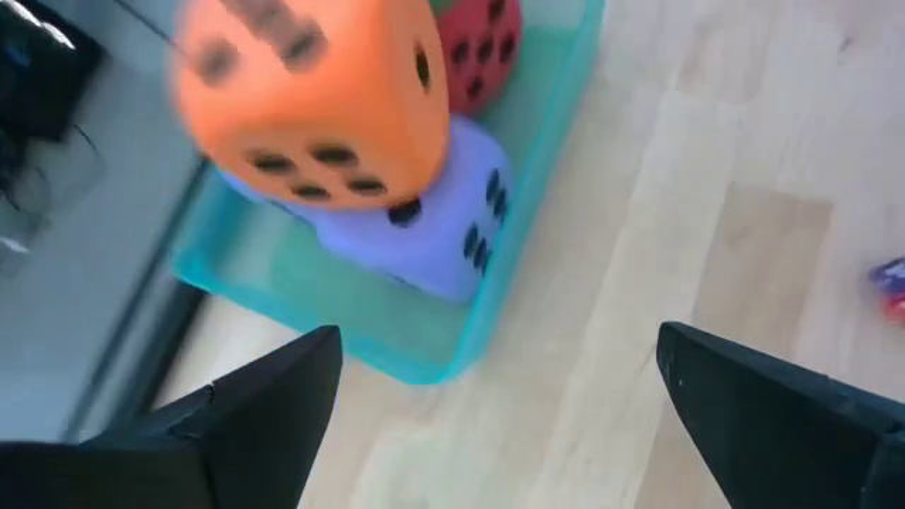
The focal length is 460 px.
The orange die at x=313, y=98, left of the hand or right of it?
Answer: left
Is the purple-blue die at x=422, y=241 located at the right of the gripper, in this picture? Yes or no?
Answer: no
Based on the wrist camera, what up or down move of the end effector aligns it with the red die at x=478, y=23? Measure in inches.
Answer: up by 3.5 in
Estimate how much forward motion is left before the fingertips draw level with the red die at x=478, y=23. Measure in inches.
Answer: 6.3 in
What's the gripper-frame vertical offset between the gripper's line and the orange die at x=313, y=98? Measure in inches.
Answer: up by 2.1 in
How far are you from the teal tray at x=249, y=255? Measure from the fingertips. Measure in inches.
Answer: 10.6 in
